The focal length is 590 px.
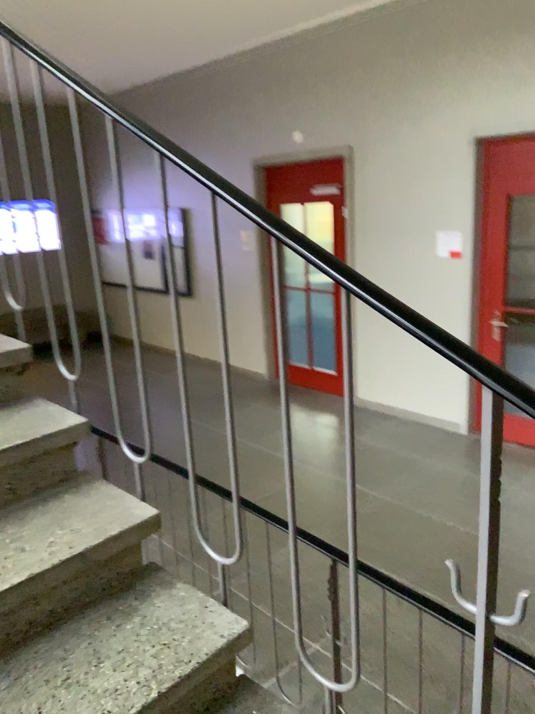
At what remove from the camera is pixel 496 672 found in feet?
5.69

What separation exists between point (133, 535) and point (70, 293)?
0.67 m

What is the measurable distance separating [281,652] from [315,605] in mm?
420

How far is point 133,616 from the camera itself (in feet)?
4.18

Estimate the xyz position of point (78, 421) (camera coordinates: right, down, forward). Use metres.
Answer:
(-0.49, 0.19, 1.56)

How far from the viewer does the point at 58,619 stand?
1.27 metres

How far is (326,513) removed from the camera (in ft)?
13.3

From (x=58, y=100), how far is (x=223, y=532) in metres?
2.01

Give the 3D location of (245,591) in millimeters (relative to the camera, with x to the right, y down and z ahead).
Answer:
(-90, 1027, 2527)

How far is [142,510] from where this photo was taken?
4.52 ft

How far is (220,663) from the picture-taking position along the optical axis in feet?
3.95

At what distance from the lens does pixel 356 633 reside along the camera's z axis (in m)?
2.47

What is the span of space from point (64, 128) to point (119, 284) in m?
0.42

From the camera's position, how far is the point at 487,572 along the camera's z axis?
3.00ft

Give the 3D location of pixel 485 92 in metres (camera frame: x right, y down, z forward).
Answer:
(1.62, -1.91, 4.41)

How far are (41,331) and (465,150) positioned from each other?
3.89 metres

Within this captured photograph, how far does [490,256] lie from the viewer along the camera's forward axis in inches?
187

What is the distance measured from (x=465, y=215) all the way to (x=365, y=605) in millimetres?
3155

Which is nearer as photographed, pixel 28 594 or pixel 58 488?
pixel 28 594
